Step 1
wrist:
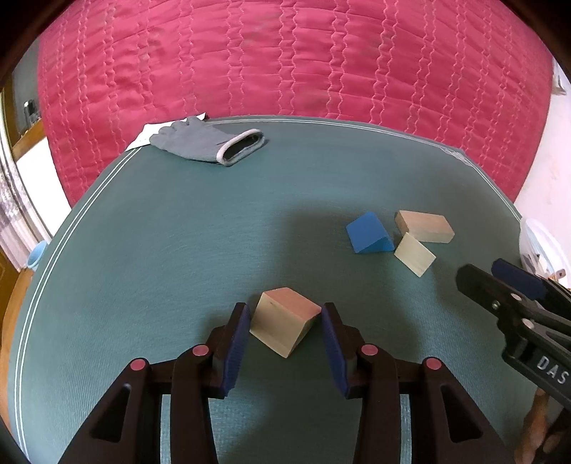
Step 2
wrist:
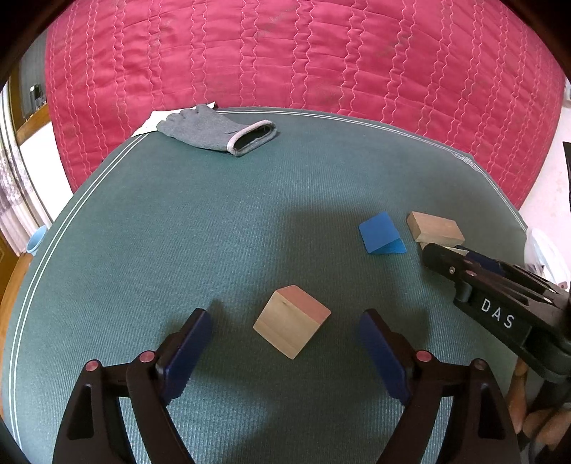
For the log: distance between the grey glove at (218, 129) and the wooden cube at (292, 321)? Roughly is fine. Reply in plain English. Just about 26 cm.
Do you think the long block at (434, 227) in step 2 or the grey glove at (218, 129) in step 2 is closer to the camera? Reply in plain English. It looks like the long block is nearer.
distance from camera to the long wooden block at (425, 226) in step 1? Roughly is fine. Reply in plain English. Somewhere near 17 cm.
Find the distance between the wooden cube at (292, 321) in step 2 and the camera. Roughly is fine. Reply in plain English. Around 11 cm.
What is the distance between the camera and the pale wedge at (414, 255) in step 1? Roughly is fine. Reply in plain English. It's 15 cm away.
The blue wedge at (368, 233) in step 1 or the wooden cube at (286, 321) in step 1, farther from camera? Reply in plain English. I'd go with the blue wedge.
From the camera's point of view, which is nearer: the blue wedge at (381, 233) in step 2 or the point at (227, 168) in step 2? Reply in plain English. The blue wedge at (381, 233) in step 2.
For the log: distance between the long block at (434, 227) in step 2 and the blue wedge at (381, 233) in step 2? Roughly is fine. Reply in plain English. ~6 cm
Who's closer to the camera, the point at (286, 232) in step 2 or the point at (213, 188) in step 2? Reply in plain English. Going with the point at (286, 232) in step 2.
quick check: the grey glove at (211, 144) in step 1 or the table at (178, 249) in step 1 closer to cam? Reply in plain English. The table, by the look of it.
